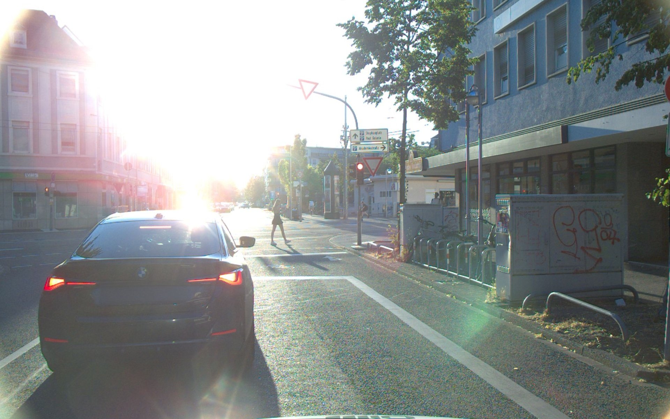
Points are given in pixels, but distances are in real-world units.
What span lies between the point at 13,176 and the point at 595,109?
1430 inches

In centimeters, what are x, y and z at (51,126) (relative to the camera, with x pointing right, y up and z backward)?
(-2002, 527, -3901)

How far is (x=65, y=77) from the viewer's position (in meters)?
39.7

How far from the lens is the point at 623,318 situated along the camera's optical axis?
686cm

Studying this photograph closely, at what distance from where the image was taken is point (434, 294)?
10.1m

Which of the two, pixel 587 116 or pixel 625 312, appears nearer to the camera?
pixel 625 312

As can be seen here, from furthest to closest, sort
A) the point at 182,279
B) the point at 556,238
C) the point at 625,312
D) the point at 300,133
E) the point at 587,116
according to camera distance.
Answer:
the point at 300,133
the point at 587,116
the point at 556,238
the point at 625,312
the point at 182,279

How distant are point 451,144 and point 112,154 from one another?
31435 mm

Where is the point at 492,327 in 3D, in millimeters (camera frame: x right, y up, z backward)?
(1981, -1513, -7364)

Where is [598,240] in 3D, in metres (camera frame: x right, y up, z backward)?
(4.16, -0.52, -9.08)

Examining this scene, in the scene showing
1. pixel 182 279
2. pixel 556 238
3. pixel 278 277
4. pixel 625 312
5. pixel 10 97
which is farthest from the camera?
pixel 10 97

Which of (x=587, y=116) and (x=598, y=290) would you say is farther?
(x=587, y=116)

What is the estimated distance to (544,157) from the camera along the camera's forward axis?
17179 millimetres

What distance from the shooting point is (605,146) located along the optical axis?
14.3m

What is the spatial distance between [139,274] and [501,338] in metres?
4.34

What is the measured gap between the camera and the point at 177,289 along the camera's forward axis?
15.3 feet

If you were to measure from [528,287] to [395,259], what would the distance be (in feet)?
22.5

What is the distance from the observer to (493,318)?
796cm

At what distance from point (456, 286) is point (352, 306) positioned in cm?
272

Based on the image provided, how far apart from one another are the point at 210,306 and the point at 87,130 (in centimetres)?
4002

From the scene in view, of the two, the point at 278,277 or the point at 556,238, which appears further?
the point at 278,277

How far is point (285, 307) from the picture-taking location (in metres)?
8.63

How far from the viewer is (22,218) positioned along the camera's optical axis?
38.0 m
